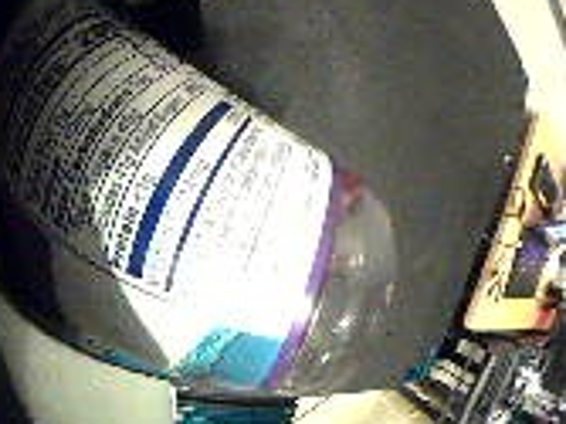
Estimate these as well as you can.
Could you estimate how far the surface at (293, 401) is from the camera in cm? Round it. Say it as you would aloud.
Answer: forty-eight centimetres
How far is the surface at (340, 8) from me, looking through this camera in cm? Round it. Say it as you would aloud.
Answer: thirty centimetres
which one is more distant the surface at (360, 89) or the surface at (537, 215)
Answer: the surface at (537, 215)
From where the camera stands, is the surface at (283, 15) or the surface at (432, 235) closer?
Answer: the surface at (283, 15)
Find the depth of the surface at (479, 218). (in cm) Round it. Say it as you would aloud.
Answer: forty-four centimetres
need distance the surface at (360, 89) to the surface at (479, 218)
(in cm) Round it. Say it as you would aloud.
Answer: thirty-seven centimetres
